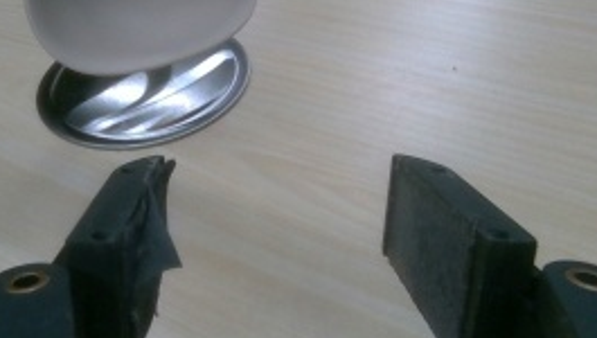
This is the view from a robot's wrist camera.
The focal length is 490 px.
Input: Which one is less deep in the scene, the spot at (x=129, y=228) or the round metal dish seen at (x=145, y=93)?
Output: The spot at (x=129, y=228)
Input: Does the spot at (x=278, y=224) appear closer to the camera than the spot at (x=453, y=86) in this picture?
Output: Yep
Input: From where this photo was taken, how far away is the spot at (x=221, y=5)? In m, please.
Output: 0.195 metres
Input: The spot at (x=14, y=316) vs the spot at (x=571, y=219): is the first one farther from the camera?
Output: Nope
Input: Distance from camera to the spot at (x=118, y=316): does it exceed 0.05 metres?
Output: Yep
